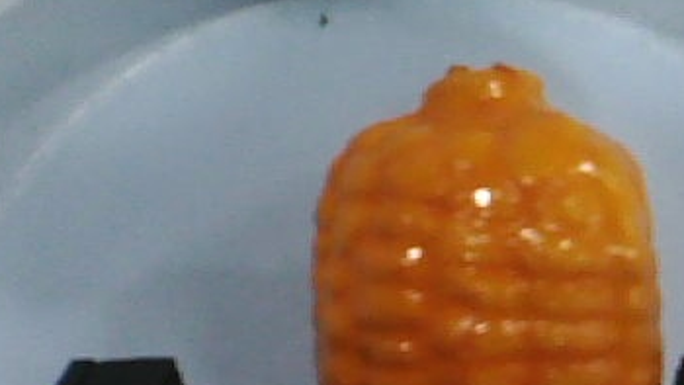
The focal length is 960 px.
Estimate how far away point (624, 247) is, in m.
0.108
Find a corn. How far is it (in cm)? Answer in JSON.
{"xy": [487, 298], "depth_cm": 10.4}
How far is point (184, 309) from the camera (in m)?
0.149
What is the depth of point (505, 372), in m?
0.103
